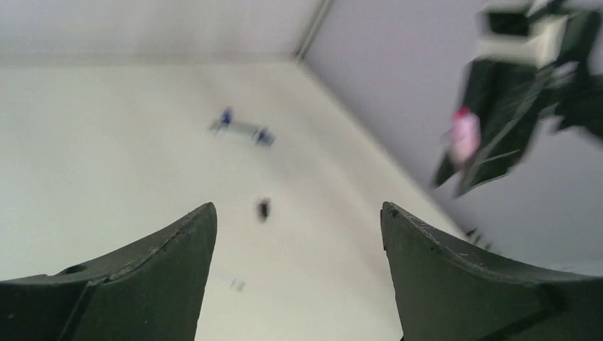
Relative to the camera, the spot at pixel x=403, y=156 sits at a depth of 861 mm.
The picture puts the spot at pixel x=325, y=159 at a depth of 686 mm.
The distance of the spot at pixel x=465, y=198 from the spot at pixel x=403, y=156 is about 191 mm.
